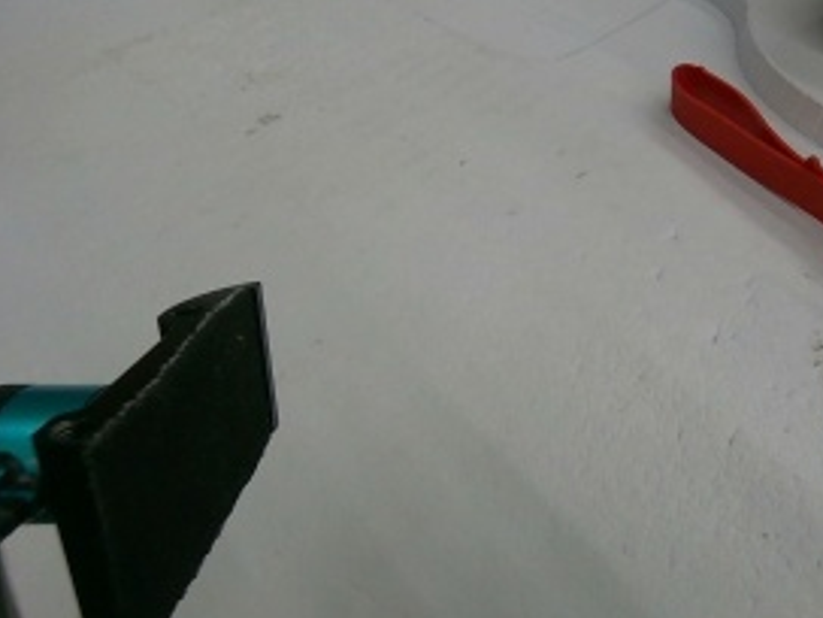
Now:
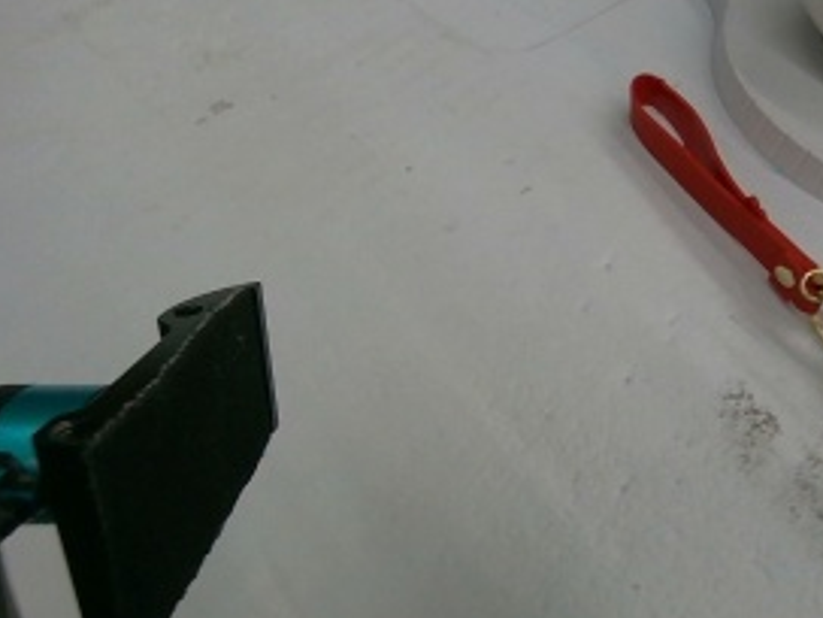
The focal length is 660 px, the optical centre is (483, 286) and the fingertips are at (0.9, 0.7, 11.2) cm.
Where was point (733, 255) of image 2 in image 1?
[795, 220]
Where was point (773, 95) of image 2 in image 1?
[807, 78]
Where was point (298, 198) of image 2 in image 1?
[356, 193]
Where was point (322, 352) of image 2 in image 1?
[398, 331]
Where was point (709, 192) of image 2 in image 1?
[764, 160]
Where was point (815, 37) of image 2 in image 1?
out of view
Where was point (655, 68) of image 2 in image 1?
[691, 60]
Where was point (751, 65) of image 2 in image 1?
[781, 54]
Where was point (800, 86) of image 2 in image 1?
out of view
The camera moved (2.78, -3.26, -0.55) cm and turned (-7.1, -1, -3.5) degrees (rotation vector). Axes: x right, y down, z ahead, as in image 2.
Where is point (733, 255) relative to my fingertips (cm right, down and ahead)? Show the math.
Same point in image 1: (795, 220)
Lens distortion: small
Without the rotation = (795, 220) rotated by (7.1, 1, 3.5) degrees = (821, 155)
Shift in y = 155 - 255 = -100 px
Pixels from centre = 155 - 286 = -131 px
Depth = (focal length * move down - pixels from centre * move ahead) / shift = (660 * (-3.26) - (-131) * (-0.55)) / (-100) = (-2151.6 - 72.05) / (-100) = -2223.65 / (-100) = 22.2 cm
Right of the camera = (x - centre x) * depth / focal length = (733 - 483) * 22.2 / 660 = 8.4 cm
Down from the camera = (y - centre y) * depth / focal length = (255 - 286) * 22.2 / 660 = -1.0 cm
Offset = (right, down, depth) - fingertips = (8.4, -1.0, 22.2) - (0.9, 0.7, 11.2) = (7.5, -1.7, 11.0) cm
Between the fingers? no
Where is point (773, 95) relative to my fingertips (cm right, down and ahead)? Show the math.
Same point in image 1: (807, 78)
Lens distortion: small
Without the rotation = (807, 78) rotated by (7.1, 1, 3.5) degrees = (853, 4)
Shift in y = 4 - 95 = -91 px
Pixels from centre = 4 - 286 = -282 px
Depth = (focal length * move down - pixels from centre * move ahead) / shift = (660 * (-3.26) - (-282) * (-0.55)) / (-91) = (-2151.6 - 155.1) / (-91) = -2306.7 / (-91) = 25.3 cm
Right of the camera = (x - centre x) * depth / focal length = (773 - 483) * 25.3 / 660 = 11.1 cm
Down from the camera = (y - centre y) * depth / focal length = (95 - 286) * 25.3 / 660 = -7.3 cm
Offset = (right, down, depth) - fingertips = (11.1, -7.3, 25.3) - (0.9, 0.7, 11.2) = (10.2, -8.0, 14.1) cm
Between the fingers? no
